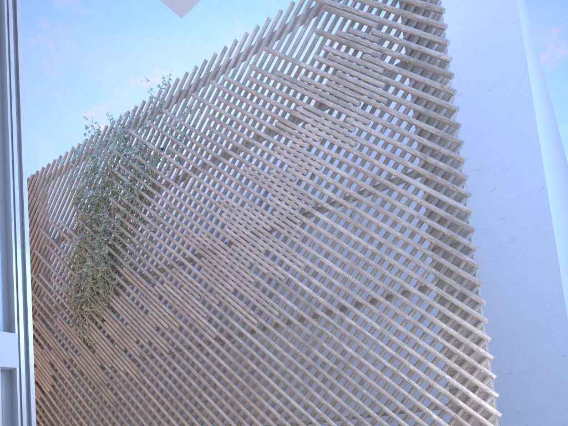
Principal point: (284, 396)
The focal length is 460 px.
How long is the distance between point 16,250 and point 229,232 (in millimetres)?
1828

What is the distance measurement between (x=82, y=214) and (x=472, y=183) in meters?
3.74

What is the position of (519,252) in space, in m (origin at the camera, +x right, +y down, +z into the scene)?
(1.81, -1.11, 3.50)

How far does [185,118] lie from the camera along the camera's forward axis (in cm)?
411

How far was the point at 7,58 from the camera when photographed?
2.30m

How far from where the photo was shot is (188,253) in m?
3.93

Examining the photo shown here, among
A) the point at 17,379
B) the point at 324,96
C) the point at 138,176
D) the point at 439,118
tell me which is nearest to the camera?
the point at 17,379

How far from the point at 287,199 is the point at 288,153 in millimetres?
405

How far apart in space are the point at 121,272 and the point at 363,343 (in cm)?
259

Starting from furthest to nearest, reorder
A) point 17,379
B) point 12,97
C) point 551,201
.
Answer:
point 551,201 → point 12,97 → point 17,379

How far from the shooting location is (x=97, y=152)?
4.65 m

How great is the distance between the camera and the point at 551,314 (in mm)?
3361

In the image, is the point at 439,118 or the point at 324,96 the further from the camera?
the point at 324,96

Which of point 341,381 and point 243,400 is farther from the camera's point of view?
point 341,381

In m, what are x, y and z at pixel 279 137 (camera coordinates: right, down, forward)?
(-0.03, -2.02, 3.56)

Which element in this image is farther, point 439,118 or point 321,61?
point 321,61

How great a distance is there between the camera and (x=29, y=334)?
220 centimetres

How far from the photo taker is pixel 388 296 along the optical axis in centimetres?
311

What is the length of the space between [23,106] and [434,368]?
2660 millimetres

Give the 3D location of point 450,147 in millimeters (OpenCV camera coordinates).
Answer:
(1065, -1588, 2915)

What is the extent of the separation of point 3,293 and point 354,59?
9.17 feet

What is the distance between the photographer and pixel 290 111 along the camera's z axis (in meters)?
3.44

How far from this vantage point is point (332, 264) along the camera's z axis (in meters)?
3.22
